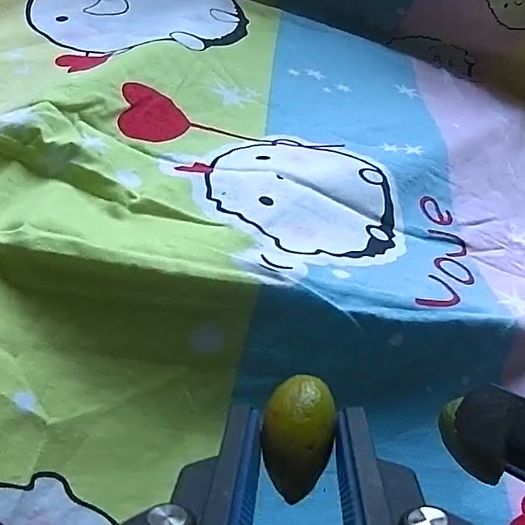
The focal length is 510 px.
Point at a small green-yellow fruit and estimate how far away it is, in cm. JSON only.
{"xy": [299, 446], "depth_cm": 11.2}
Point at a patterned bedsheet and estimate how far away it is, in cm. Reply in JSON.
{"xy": [55, 293], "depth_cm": 15.6}
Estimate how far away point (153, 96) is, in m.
0.245
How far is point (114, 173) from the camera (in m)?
0.202
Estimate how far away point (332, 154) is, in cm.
26.9
